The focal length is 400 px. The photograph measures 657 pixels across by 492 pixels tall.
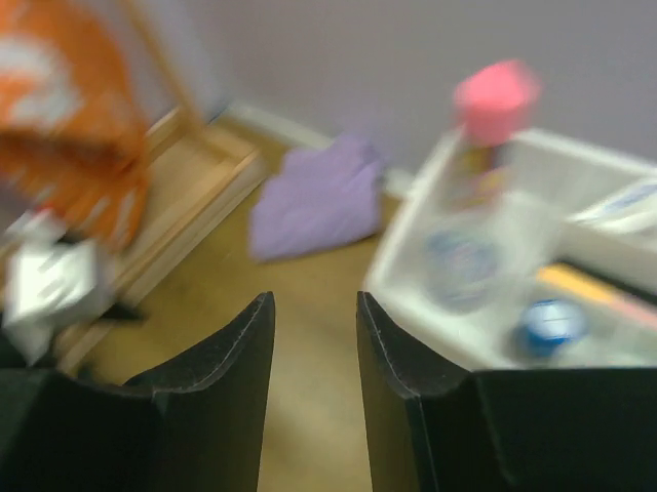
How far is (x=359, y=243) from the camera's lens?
0.58 m

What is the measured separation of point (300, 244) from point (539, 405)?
1.802 feet

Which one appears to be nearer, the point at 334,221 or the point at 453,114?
the point at 453,114

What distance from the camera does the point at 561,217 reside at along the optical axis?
30.5 centimetres

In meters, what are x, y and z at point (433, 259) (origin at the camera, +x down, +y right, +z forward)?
(0.008, 0.074, 0.291)

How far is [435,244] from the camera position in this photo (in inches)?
11.61

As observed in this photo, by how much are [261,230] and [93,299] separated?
34.1 centimetres

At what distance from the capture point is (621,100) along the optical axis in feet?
1.19

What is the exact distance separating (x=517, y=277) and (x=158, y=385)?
28.1cm

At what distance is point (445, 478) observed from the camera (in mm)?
47

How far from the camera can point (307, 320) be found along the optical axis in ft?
1.75

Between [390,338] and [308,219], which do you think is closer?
[390,338]

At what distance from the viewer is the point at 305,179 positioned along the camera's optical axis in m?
0.61

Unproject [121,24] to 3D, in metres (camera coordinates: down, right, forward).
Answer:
(-0.319, -0.298, 0.566)

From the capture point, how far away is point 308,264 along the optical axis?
57.6 centimetres

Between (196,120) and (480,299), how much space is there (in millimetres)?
542

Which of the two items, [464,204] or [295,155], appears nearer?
[464,204]
